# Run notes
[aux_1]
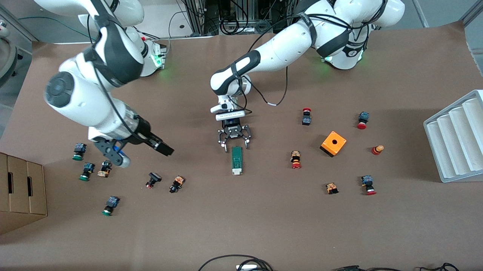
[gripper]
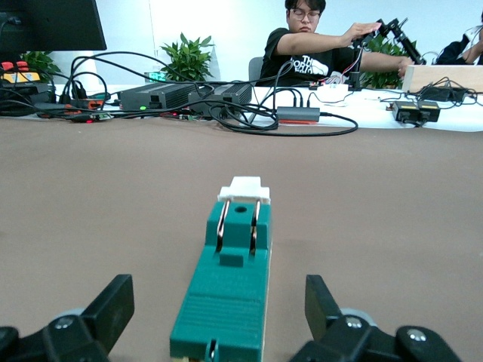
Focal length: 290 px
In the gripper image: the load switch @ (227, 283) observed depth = 16 centimeters
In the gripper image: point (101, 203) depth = 31 centimeters
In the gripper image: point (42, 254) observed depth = 24 centimeters
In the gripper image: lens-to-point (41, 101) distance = 84 centimeters
